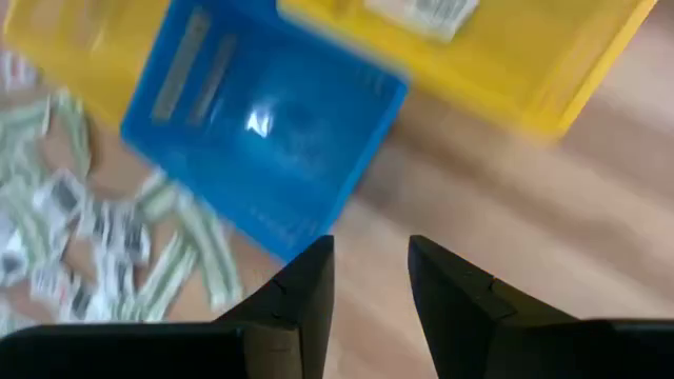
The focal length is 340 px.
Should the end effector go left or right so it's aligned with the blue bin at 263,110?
left

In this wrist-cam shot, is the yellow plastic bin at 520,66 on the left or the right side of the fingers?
right

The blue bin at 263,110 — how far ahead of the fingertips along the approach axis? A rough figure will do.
about 0.15 meters

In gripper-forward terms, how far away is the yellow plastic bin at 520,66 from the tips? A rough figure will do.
about 0.10 meters

